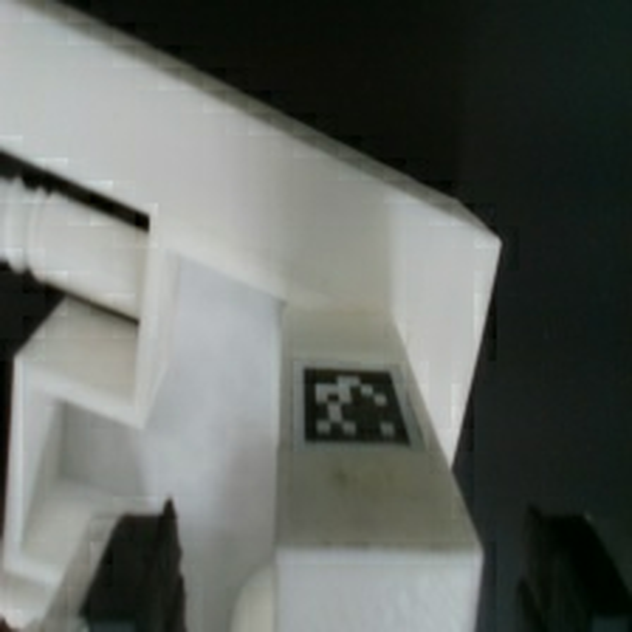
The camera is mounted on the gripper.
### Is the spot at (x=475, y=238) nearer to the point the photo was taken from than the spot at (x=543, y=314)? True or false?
true

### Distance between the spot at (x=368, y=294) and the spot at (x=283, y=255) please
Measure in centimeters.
2.5 cm

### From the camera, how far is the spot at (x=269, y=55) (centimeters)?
13.8 cm

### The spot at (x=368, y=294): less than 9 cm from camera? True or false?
false

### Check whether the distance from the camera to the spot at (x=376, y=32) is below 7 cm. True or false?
false

